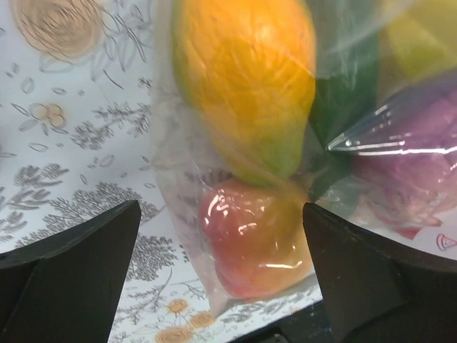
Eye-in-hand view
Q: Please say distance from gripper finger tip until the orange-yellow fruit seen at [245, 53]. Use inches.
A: 3 in, roughly.
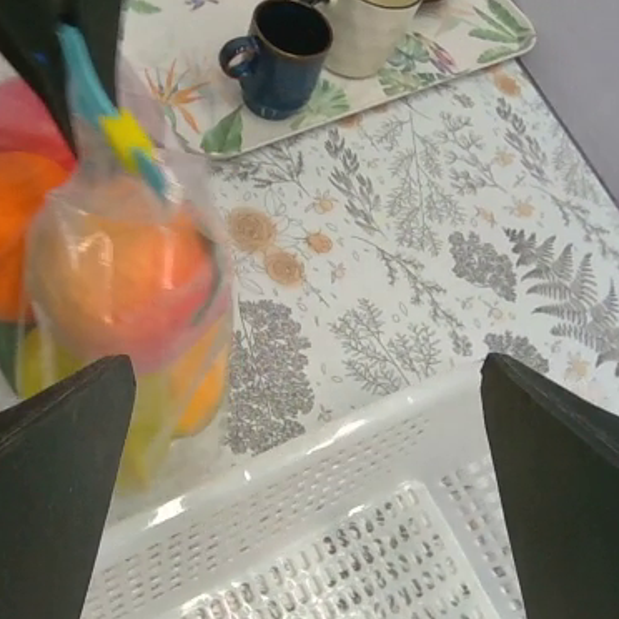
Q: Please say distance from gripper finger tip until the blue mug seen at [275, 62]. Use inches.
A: 15 in, roughly.
